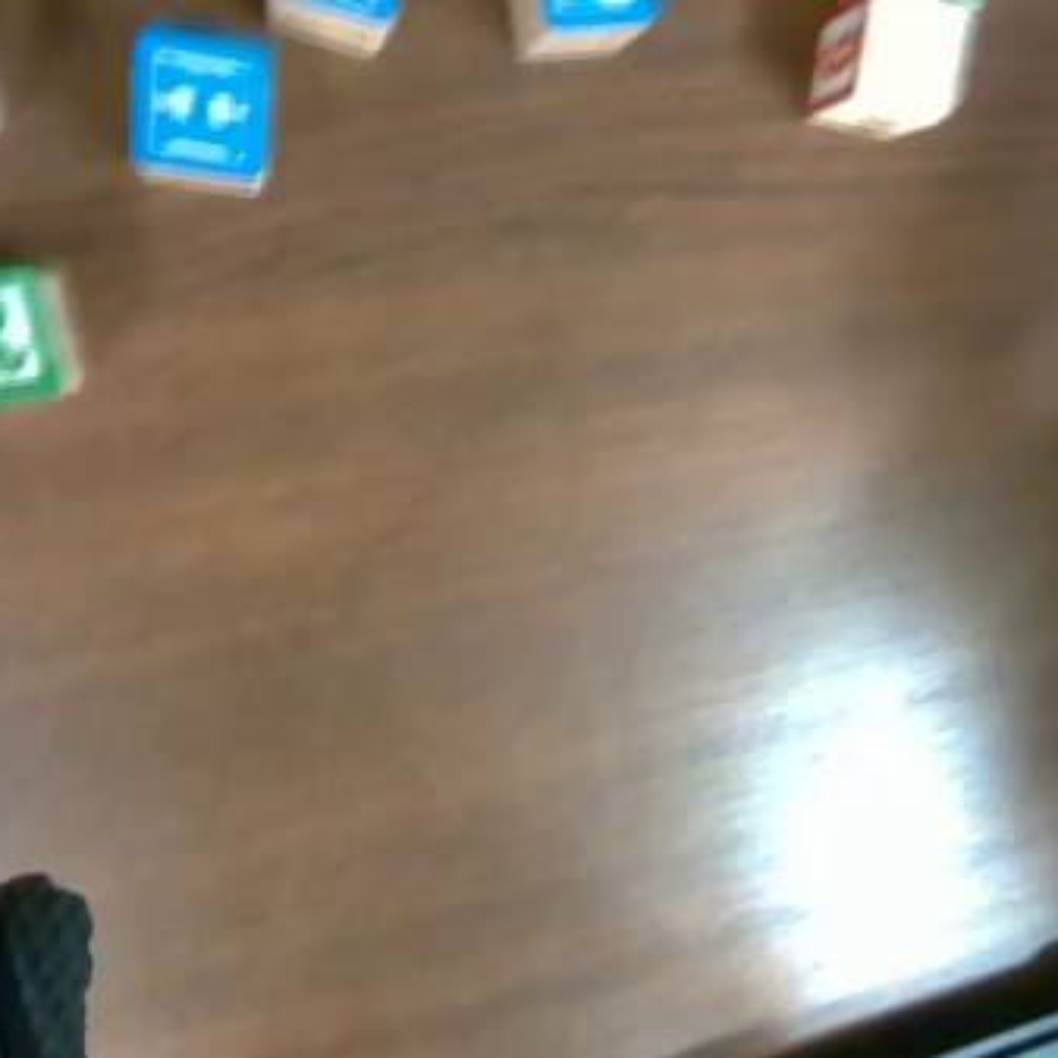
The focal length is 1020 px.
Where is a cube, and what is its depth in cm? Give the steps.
Position in the image: (199, 67)
Opposite edges: (133, 105), (271, 114)
Size in the image = sqrt((271 - 133)^2 + (114 - 105)^2) = 138 px
Real size ≈ 3.1 cm
Depth = focal length * real size / size in the image = 1020 * 3.1 / 138 = 22.9 cm
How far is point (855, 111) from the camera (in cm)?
30.0
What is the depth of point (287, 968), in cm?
33.0
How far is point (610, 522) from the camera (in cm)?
32.7
